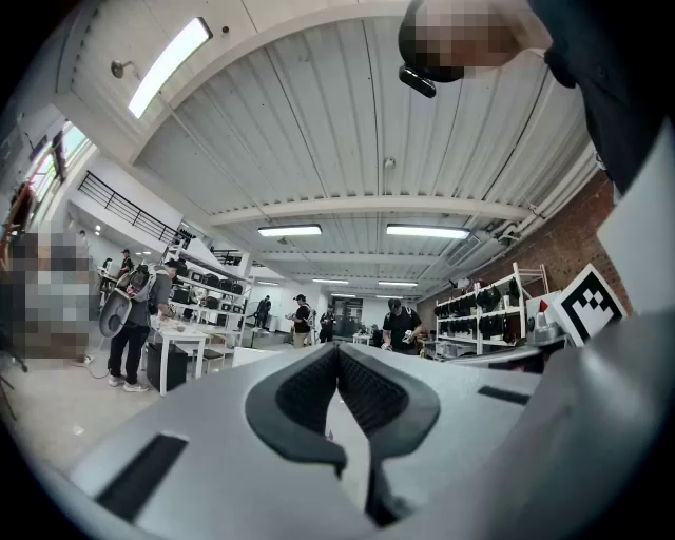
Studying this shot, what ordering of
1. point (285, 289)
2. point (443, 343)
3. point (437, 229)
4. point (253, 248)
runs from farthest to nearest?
point (285, 289)
point (253, 248)
point (443, 343)
point (437, 229)

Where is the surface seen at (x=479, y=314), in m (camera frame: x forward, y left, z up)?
(2.119, -2.474, -0.831)

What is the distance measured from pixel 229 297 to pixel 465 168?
477.3 centimetres

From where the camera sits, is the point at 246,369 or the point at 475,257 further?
the point at 475,257

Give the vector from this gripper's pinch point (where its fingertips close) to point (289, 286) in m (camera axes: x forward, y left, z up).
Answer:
(5.342, 1.640, -0.642)

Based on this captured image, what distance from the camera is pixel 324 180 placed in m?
1.917

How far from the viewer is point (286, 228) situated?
245.3 centimetres

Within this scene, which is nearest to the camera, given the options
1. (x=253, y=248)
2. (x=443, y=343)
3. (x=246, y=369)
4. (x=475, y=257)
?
(x=246, y=369)

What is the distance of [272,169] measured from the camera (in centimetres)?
175.8

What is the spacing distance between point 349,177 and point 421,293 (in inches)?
189.78

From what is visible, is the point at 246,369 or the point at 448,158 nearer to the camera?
the point at 246,369

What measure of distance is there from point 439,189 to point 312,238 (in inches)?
100.77

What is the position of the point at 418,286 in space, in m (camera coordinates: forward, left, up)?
(4.945, -2.764, -0.660)

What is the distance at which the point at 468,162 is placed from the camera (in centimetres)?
126.8

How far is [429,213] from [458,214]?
0.480 metres

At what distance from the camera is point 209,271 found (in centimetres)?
274.3

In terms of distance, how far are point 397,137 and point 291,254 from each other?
12.107 ft

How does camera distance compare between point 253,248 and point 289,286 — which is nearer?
point 253,248

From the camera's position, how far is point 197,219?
8.251 ft

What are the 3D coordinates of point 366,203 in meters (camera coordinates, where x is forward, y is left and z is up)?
(2.050, -0.419, 0.869)

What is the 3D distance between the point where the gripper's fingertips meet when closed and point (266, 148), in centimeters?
210.0

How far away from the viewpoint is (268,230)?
256.3cm

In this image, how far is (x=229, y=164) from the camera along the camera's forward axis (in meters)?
1.629

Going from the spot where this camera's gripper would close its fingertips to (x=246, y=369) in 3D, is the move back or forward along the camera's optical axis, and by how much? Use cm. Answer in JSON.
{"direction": "back", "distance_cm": 4.8}

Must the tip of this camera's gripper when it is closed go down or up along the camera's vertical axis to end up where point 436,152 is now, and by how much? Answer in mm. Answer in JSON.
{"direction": "up", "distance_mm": 1263}

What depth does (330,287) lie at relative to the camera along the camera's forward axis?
17.742 feet

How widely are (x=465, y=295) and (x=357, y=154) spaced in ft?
10.412
